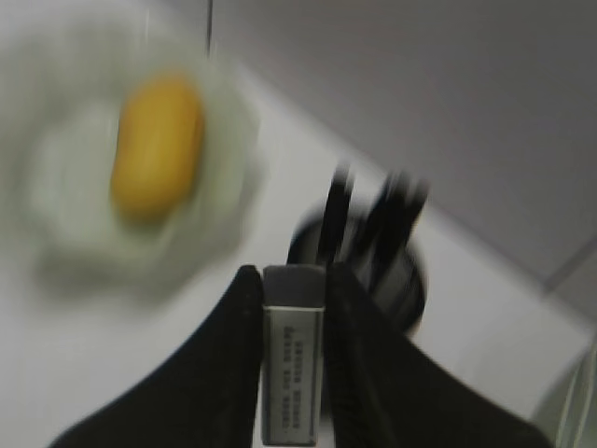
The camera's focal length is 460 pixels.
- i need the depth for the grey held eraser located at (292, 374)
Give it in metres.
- 0.105 metres
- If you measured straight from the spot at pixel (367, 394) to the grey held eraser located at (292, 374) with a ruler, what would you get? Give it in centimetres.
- 4.2 centimetres
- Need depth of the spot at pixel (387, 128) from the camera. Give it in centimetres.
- 38.8 centimetres
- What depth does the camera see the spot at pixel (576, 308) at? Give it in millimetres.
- 402 millimetres
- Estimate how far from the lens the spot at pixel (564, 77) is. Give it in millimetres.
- 296 millimetres
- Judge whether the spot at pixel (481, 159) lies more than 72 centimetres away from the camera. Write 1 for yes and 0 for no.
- 0
